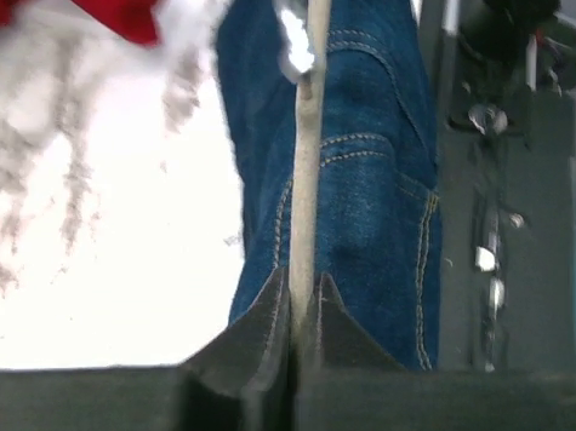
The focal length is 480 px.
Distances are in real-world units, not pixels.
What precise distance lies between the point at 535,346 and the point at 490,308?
0.042 metres

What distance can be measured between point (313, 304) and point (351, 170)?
8.8 cm

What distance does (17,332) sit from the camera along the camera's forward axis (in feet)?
1.204

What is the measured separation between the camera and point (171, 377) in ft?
0.121

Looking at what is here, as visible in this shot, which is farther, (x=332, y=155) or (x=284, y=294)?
(x=332, y=155)

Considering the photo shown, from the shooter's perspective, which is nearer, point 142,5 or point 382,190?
point 382,190

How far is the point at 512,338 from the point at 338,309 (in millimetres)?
289

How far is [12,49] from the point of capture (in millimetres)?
475

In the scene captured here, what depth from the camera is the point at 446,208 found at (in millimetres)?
385

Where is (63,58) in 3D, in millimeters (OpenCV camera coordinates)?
(-211, -148, 467)

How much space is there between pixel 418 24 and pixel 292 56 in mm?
398

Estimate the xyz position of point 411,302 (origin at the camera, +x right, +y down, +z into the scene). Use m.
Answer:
(0.053, 0.037, 0.199)

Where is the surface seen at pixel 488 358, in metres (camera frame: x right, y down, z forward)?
(0.147, 0.106, 0.335)

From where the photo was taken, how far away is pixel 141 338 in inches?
14.14

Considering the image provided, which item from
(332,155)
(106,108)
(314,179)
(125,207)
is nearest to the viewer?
(314,179)

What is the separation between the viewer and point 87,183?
0.413m

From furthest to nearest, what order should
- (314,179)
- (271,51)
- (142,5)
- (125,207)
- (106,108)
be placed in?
(106,108) > (125,207) > (142,5) > (271,51) > (314,179)

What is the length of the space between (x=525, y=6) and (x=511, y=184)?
0.456 feet

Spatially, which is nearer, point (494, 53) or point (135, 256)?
point (135, 256)

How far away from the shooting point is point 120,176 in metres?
0.414

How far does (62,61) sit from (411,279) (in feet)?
1.351

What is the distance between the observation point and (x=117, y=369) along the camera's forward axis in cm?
3.5

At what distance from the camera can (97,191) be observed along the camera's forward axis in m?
0.409
